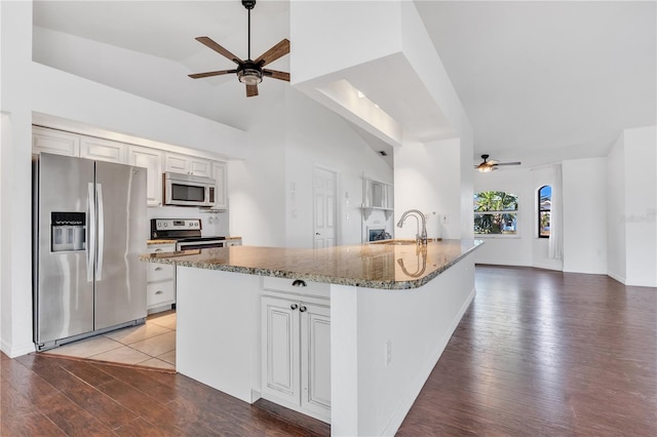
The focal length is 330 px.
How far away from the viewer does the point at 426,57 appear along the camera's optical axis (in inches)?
91.4

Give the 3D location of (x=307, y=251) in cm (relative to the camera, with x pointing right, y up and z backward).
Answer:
(-15, -23, -225)

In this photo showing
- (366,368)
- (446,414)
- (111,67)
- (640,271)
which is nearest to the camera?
(366,368)

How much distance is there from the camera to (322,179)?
18.8ft

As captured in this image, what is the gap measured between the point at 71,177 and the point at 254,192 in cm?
239

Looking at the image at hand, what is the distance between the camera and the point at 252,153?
4.94 m

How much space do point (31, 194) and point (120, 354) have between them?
147 centimetres

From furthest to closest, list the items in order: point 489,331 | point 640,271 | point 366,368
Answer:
point 640,271, point 489,331, point 366,368

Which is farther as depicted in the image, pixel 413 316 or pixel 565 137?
pixel 565 137

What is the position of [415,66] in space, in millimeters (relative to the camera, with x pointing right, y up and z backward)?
(537, 945, -2023)

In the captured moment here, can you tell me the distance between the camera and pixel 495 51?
324 centimetres

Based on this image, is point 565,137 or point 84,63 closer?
point 84,63

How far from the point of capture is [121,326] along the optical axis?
3.20m

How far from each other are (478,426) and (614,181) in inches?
239

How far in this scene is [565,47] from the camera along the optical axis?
313 centimetres

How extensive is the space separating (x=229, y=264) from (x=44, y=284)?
2.09 m

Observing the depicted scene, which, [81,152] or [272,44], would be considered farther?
[272,44]

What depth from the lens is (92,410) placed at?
5.85 ft

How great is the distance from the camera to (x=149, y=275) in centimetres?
360

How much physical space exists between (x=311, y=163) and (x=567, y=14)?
141 inches

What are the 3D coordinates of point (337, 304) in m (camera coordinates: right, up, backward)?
(0.04, -0.35, -1.33)

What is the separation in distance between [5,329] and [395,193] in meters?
3.99

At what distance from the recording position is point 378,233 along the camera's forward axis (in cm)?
750
